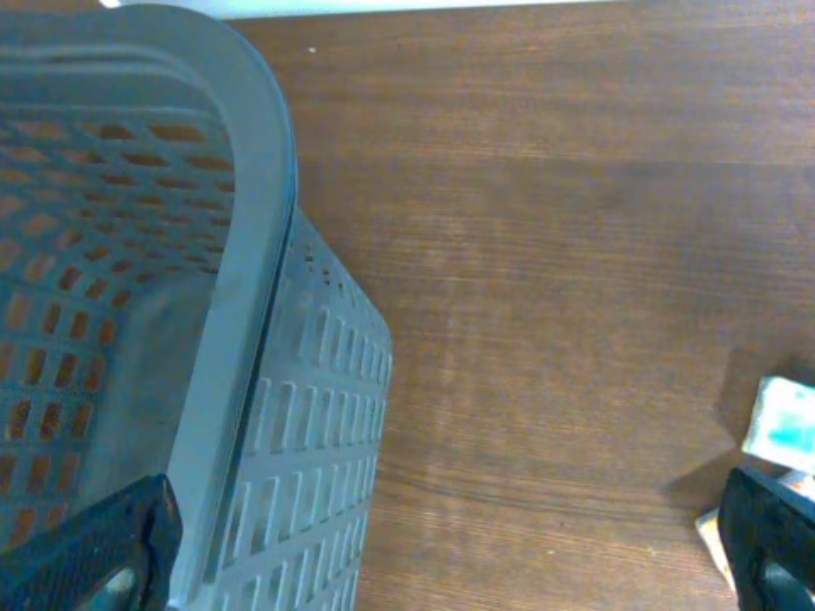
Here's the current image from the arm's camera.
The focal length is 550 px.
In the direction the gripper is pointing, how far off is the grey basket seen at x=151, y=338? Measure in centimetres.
Estimated 32.2 centimetres.
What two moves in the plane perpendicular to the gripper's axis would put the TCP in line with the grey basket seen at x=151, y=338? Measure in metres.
The gripper should go 0.249 metres left and 0.150 metres down.
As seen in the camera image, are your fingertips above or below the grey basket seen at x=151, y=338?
In the camera image, the fingertips are below the grey basket seen at x=151, y=338.
